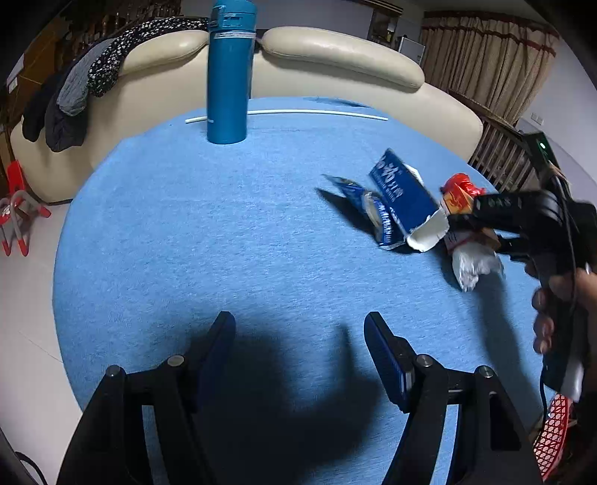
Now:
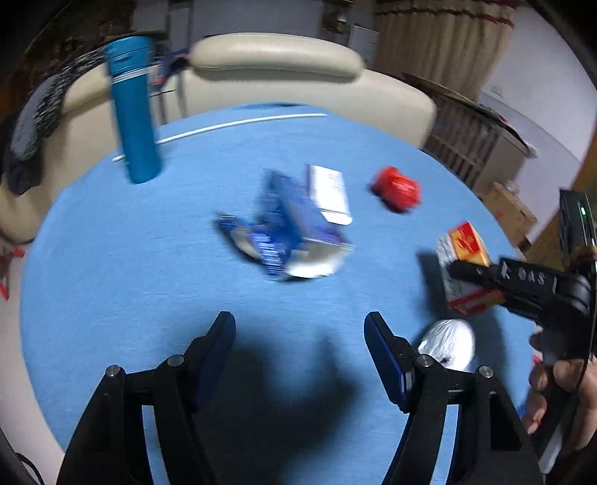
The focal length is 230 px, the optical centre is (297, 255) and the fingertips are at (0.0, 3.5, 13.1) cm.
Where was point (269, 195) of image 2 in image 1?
[382, 169]
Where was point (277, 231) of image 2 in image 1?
[390, 202]
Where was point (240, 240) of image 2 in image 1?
[367, 204]
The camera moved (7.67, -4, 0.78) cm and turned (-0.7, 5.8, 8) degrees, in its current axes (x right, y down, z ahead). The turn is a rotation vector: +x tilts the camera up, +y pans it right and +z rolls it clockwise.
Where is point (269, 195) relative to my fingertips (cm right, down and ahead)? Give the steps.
Same point in image 1: (382, 169)
Lens distortion: too large to triangulate
Depth by eye ≈ 19.1 cm
Right of the camera ≈ -2.5 cm
Down from the camera ≈ -5.2 cm
Offset = (right, down, depth) − fingertips = (-2.5, -5.2, 19.1) − (0.0, 3.5, 13.1) = (-2.5, -8.7, 6.0) cm
Between the fingers? no
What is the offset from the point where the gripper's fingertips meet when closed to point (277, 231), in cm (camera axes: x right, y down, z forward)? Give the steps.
Same point in image 1: (390, 202)
Lens distortion: too large to triangulate
Depth by eye ≈ 17.5 cm
Right of the camera = (x − centre x) × depth / focal length = (277 − 297) × 17.5 / 230 = -1.5 cm
Down from the camera = (y − centre y) × depth / focal length = (231 − 255) × 17.5 / 230 = -1.8 cm
Offset = (right, down, depth) − fingertips = (-1.5, -1.8, 17.5) − (0.0, 3.5, 13.1) = (-1.5, -5.3, 4.4) cm
Between the fingers? no
